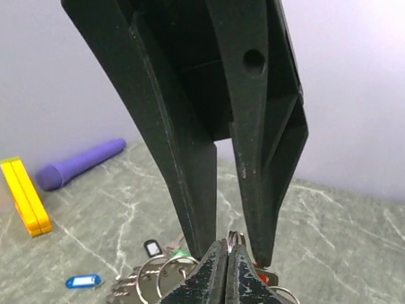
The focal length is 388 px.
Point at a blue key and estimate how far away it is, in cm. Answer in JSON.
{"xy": [83, 281], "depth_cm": 55.2}
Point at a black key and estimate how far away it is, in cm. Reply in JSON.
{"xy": [151, 248], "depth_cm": 61.5}
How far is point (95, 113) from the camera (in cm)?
83.6
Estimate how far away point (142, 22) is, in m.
0.144
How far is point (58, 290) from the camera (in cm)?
54.2
